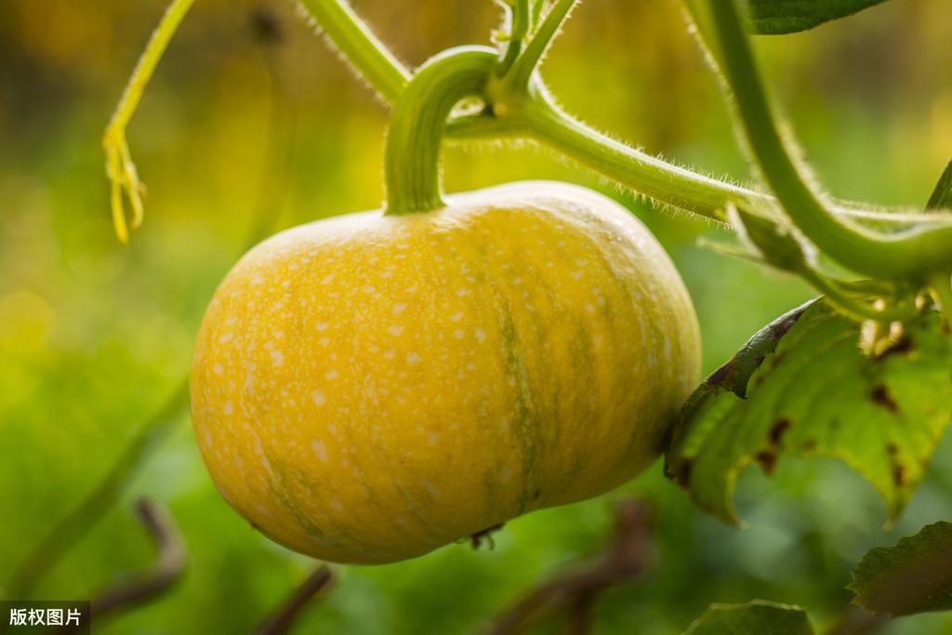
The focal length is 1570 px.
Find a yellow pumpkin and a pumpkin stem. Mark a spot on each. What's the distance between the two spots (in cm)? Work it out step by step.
Yellow pumpkin: pixel (439, 368), depth ≈ 48.5 cm
Pumpkin stem: pixel (429, 125), depth ≈ 51.5 cm
Offset across the image ≈ 7.9 cm
Depth offset = 51.5 − 48.5 = 3.0 cm
Total distance = √(offset across the image² + depth offset²) = √(7.9² + 3.0²) = 8.5 cm
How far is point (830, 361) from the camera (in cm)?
47.6
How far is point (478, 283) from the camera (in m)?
0.500
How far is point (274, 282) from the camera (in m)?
0.525
